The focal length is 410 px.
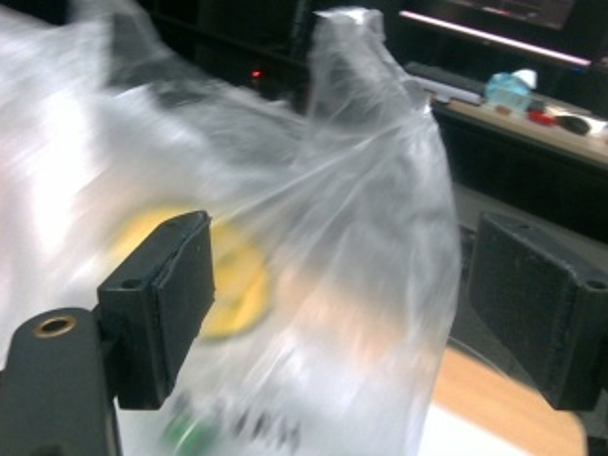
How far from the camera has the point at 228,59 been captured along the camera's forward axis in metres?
1.410

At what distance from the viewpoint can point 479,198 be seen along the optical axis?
150.5 cm

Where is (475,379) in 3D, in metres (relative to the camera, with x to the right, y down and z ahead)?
(0.167, 0.147, 0.397)

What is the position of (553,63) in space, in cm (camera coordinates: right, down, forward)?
(75.8, -49.9, 123.5)

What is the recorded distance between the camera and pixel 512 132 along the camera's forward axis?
0.913 meters

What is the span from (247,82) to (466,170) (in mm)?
861

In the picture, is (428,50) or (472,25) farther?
(428,50)

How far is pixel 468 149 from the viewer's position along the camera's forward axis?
145.9cm

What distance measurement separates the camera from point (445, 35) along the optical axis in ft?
4.772

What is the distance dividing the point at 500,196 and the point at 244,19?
111.5cm

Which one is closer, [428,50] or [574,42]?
[574,42]

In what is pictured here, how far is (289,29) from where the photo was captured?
189.0cm

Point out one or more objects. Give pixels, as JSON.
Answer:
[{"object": "bag", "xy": [325, 190]}]

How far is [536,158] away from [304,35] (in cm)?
133.6

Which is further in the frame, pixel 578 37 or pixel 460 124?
pixel 578 37

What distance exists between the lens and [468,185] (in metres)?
1.520

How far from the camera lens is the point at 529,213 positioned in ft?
4.761

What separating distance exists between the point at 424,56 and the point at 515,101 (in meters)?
0.561
